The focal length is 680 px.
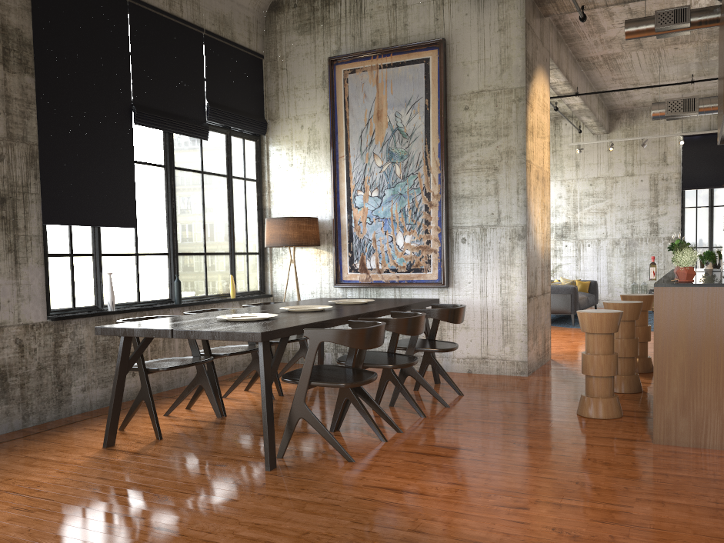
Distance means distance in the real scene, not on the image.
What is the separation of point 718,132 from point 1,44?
6428 millimetres

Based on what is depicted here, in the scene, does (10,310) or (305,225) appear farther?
(305,225)

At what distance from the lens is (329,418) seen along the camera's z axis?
21.0 ft

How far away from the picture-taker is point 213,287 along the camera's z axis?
8906 millimetres

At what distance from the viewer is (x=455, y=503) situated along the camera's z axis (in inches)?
162

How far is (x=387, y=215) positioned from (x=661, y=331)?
4.45 metres

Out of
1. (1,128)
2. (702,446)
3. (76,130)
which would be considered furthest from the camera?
(76,130)

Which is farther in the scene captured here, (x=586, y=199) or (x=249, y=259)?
(x=586, y=199)

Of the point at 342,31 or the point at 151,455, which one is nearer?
the point at 151,455

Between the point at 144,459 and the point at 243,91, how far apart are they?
577cm

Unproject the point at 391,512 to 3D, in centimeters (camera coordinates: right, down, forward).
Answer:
(17, 143, 398)

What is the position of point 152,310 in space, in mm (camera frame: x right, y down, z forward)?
(-2385, 444, 7763)

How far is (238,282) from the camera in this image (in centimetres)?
940

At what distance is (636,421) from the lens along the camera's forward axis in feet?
19.7

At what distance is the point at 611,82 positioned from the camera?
15.3 m

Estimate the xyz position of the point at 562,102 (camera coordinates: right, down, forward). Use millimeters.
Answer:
(5024, -4235, 17311)

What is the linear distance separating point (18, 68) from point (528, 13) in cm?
569

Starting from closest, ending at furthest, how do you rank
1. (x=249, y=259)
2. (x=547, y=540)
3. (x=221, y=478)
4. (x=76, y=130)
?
1. (x=547, y=540)
2. (x=221, y=478)
3. (x=76, y=130)
4. (x=249, y=259)

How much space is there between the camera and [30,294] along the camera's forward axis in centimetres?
635

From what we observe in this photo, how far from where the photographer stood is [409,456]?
16.7 ft

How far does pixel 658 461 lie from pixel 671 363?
79 centimetres

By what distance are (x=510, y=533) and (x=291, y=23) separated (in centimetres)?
796

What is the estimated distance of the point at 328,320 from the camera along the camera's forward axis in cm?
563
